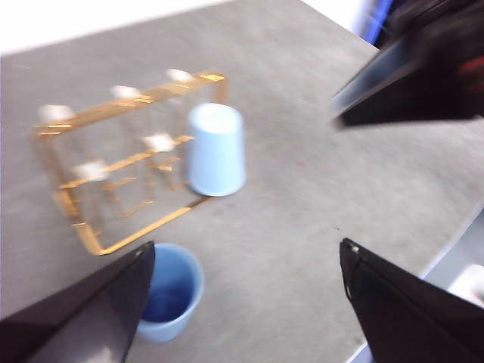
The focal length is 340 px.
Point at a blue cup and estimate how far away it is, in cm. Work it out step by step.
Pixel: (215, 156)
Edge pixels: (216, 103), (216, 195)
Size in pixels = 195 - 103 = 92 px
True size ≈ 13.0 cm
Distance = focal length × true size / size in pixels = 340 × 13.0 / 92 = 48.0 cm
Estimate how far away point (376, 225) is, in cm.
55.0
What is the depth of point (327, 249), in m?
0.510
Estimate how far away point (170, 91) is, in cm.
42.1
